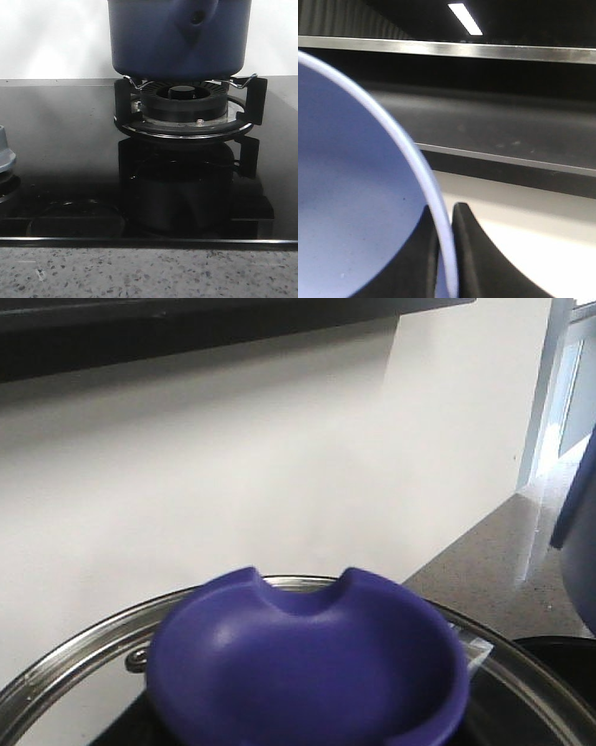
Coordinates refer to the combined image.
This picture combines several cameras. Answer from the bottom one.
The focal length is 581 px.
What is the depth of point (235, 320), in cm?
26.9
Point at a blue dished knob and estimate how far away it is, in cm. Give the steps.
Pixel: (308, 685)
Edge pixels: (147, 680), (468, 685)
Size in the image = sqrt((468 - 147)^2 + (685 - 680)^2) = 321 px
Actual size ≈ 5.2 cm
Depth = focal length * actual size / size in the image = 581 * 5.2 / 321 = 9.4 cm
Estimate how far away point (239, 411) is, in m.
0.37
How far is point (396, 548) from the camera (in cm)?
62.9
